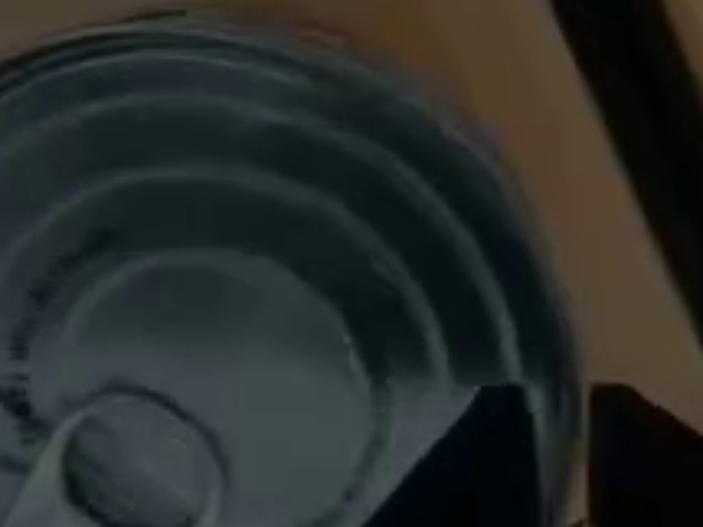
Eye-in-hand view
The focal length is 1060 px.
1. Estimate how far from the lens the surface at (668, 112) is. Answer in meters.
About 0.193 m.
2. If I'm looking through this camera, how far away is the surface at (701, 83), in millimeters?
Maybe 190 mm.
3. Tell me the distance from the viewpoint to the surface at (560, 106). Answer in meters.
Approximately 0.179 m.
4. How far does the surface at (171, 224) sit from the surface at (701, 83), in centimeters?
That's roughly 11.5 cm.
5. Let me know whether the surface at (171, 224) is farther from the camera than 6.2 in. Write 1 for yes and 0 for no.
0
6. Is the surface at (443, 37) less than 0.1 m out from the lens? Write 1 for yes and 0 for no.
0
